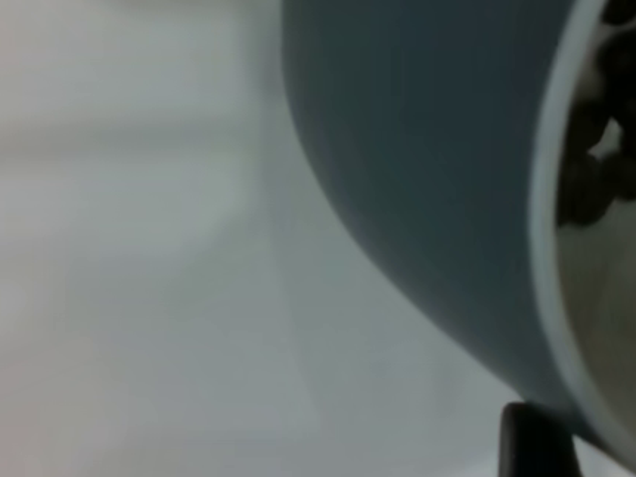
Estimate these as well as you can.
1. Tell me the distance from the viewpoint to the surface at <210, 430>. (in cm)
Roughly 18 centimeters.
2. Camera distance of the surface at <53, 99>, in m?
The surface at <53, 99> sits about 0.15 meters away.
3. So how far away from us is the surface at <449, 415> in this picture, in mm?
186 millimeters or so.
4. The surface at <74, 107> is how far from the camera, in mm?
I'd say 152 millimeters.
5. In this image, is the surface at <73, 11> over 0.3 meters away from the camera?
Nope.
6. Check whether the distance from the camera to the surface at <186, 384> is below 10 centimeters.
Nope.
